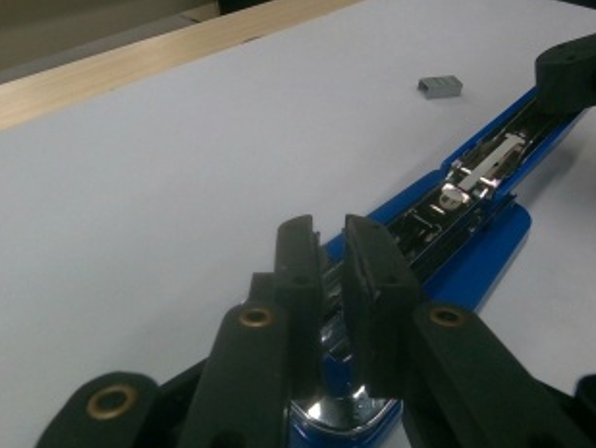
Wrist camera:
What's the distance from my viewpoint to the stapler located at x=458, y=234? (Unit: mm) Digits only.

144

Estimate how far from the lens the spot at x=37, y=22 is. (Unit: mm) Digits only.

1151

Work out how far the spot at x=436, y=53 is from the stapler located at x=458, y=234. (Unit: mm) Digits only.

215

Between the spot at x=492, y=323 and the spot at x=305, y=116, what's the distance? (Unit: mm) Digits only.

146

Guess how far the spot at x=537, y=234 is from the lens. (Unit: mm) Digits only.

181

What distance is the spot at x=257, y=140 from the camera at? (Unit: mm) Digits only.

220

